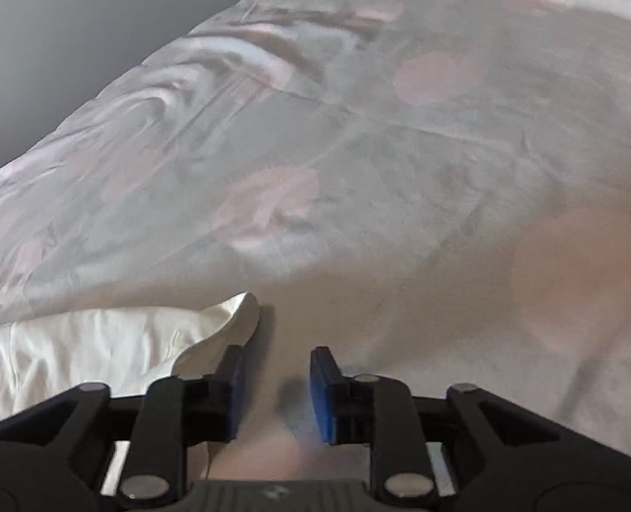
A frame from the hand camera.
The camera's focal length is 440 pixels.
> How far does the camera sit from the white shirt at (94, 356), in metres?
About 0.227 m from the camera.
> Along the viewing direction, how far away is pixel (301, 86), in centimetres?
It's 35.0 cm away.
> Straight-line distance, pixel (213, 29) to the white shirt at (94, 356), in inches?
That's roughly 24.8 in.
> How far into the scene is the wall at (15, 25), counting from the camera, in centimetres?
It's about 114.5 cm away.
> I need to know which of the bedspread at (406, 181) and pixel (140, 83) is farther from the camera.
My answer is pixel (140, 83).
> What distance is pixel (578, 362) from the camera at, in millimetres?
Around 133 mm.
